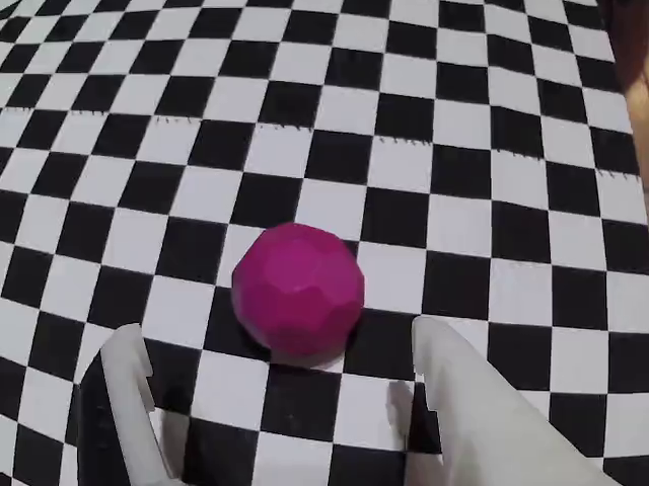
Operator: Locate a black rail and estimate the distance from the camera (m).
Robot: not in the image
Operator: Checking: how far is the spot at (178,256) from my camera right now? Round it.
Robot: approximately 0.16 m
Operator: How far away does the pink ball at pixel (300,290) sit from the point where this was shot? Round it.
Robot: approximately 0.13 m
